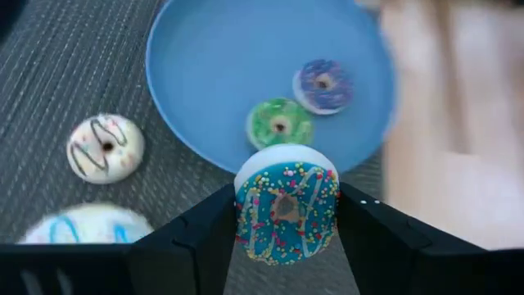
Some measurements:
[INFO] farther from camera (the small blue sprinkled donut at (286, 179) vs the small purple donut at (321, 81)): The small purple donut
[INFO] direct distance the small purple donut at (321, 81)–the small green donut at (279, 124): 0.05 metres
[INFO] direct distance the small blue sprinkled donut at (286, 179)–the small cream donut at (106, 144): 0.14 metres
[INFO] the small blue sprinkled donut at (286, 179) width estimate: 0.04 metres
